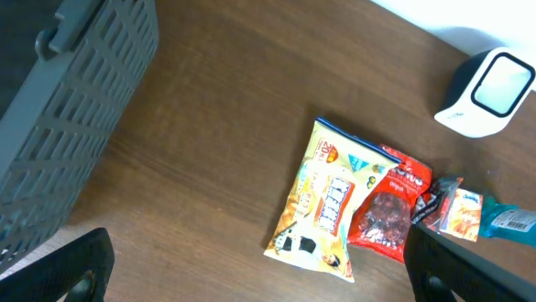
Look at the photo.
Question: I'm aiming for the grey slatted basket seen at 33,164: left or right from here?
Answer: Going by the photo, left.

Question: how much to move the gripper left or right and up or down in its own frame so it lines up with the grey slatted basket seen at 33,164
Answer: Shift 7.2 in left and 2.0 in down.

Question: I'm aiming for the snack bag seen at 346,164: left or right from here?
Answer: Going by the photo, right.

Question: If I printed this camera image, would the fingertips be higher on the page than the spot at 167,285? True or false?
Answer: True.

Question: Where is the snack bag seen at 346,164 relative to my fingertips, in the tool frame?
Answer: Shift 4.9 in right, 6.1 in down and 11.9 in forward.

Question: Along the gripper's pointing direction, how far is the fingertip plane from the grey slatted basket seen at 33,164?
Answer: Around 5.2 in to go.

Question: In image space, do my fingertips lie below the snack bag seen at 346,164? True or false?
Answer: True.

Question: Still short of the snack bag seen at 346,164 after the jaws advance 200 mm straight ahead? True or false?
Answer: true

